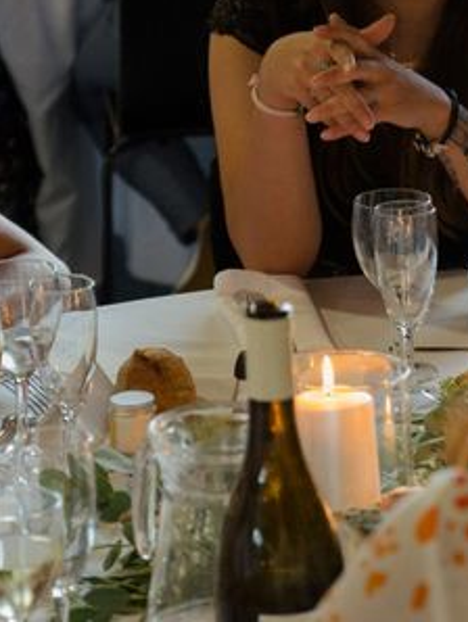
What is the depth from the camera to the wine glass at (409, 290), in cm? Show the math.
Opposite edges: (401, 201), (409, 381)
Physical size across the line of sight ≈ 15.4 cm
Apparent size = √((409 − 401)² + (381 − 201)²) = 180 px
Focal length ≈ 3140 px
Distance = focal length × physical size / apparent size = 3140 × 15.4 / 180 = 268.6 cm
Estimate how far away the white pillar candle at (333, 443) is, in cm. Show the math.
Opposite edges: (324, 353), (350, 511)
Physical size across the line of sight ≈ 11.8 cm
Apparent size = √((350 − 324)² + (511 − 353)²) = 160 px
Distance = focal length × physical size / apparent size = 3140 × 11.8 / 160 = 231.6 cm
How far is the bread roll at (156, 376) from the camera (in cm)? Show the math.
Opposite edges: (115, 382), (195, 382)
Physical size across the line of sight ≈ 6.6 cm
Apparent size = 195 − 115 = 80 px
Distance = focal length × physical size / apparent size = 3140 × 6.6 / 80 = 259.1 cm
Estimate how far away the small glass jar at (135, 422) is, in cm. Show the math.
Opposite edges: (132, 389), (132, 456)
Physical size across the line of sight ≈ 5.4 cm
Apparent size = 456 − 389 = 67 px
Distance = focal length × physical size / apparent size = 3140 × 5.4 / 67 = 253.1 cm
